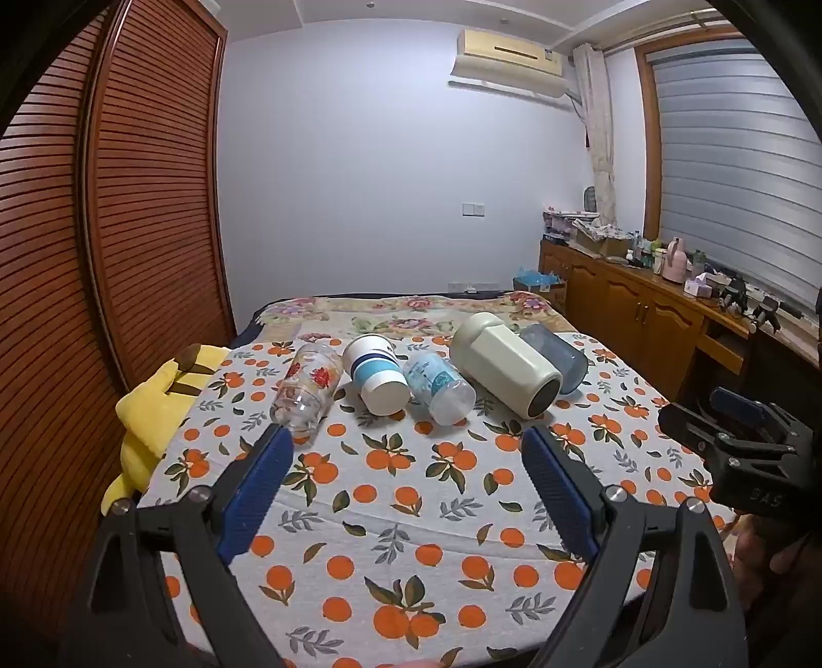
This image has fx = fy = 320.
> Measured side to side, is the cream mug larger than 14 cm?
A. No B. Yes
A
> Estimate the real-world distance between the yellow plush at (154, 406) and the cloth at (411, 514).
A. 29.4 cm B. 49.2 cm
B
> farther from camera: the cream mug or the cloth?
A. the cream mug B. the cloth
A
> Camera-to-yellow plush range?
A. 64.5 cm B. 152.0 cm C. 99.0 cm D. 42.0 cm
D
